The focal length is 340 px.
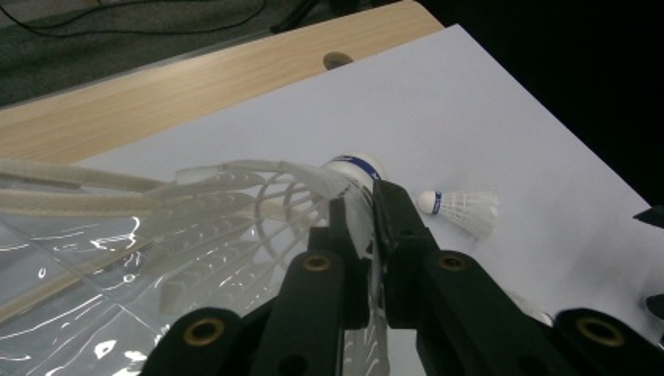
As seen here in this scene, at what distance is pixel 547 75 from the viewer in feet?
2.179

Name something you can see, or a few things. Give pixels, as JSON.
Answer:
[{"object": "shuttlecock", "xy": [259, 212]}]

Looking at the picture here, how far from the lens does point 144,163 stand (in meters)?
0.329

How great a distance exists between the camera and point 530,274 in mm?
385

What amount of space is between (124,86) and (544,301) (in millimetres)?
529

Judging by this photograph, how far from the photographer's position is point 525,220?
16.54 inches

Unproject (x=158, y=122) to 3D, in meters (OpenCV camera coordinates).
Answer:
(-0.192, -0.072, 0.373)

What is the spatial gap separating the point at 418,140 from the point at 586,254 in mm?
250

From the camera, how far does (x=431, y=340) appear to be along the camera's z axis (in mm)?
69

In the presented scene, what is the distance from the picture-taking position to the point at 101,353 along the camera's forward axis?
25.4 centimetres

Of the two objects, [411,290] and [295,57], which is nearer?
[411,290]

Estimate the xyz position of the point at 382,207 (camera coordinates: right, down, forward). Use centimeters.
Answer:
(1.4, 0.5, 9.4)

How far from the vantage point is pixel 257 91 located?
0.431m

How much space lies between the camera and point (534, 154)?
1.569 ft

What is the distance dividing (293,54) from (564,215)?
423mm

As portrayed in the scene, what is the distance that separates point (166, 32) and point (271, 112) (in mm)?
1135
